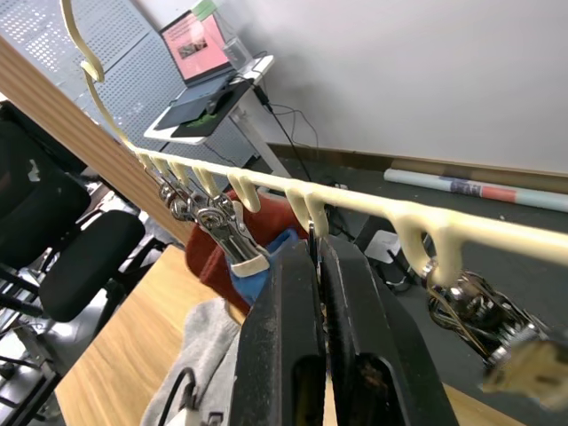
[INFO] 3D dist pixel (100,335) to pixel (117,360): 97 mm
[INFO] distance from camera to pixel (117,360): 520 mm
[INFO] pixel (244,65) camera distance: 1199 mm
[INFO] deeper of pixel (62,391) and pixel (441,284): pixel (62,391)
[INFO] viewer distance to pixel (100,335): 592 mm
